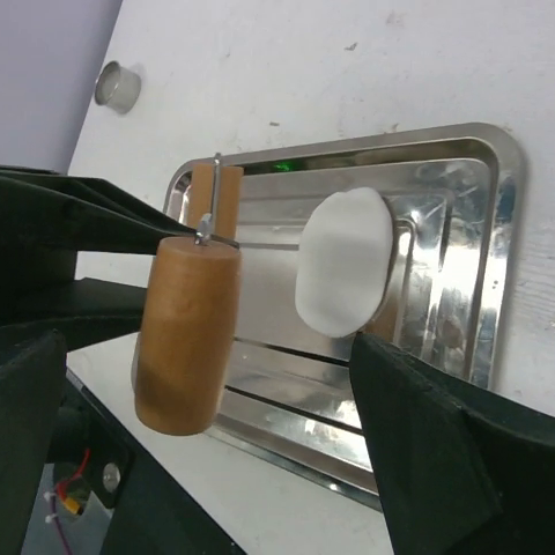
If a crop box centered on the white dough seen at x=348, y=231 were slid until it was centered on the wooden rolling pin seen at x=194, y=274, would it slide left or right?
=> Left
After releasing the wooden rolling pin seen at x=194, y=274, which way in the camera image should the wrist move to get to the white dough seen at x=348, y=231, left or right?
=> Right
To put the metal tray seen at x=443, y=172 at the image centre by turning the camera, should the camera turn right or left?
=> Right
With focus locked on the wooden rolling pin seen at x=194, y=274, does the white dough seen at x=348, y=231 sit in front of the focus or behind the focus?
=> Behind the focus
